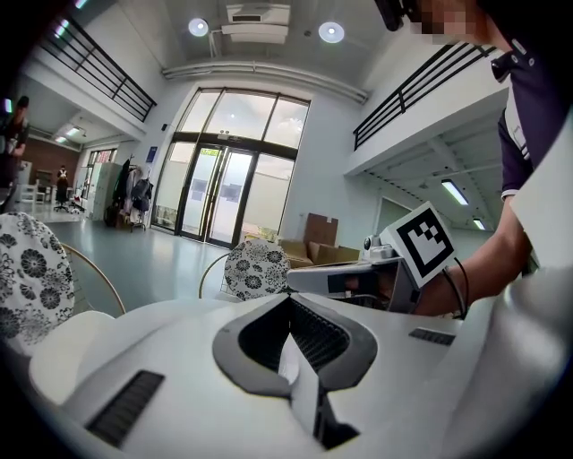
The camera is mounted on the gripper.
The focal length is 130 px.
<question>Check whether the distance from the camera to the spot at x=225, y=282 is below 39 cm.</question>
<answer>nope</answer>
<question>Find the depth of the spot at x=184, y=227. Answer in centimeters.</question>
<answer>roughly 279.7 cm</answer>
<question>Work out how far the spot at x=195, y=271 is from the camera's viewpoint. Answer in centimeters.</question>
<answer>roughly 165.0 cm</answer>
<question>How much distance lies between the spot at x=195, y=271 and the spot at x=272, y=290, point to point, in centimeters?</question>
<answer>roughly 151.7 cm</answer>
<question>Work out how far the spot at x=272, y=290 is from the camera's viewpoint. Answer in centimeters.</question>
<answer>roughly 76.6 cm</answer>
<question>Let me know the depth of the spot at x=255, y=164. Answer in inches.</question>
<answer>roughly 116.4 in</answer>
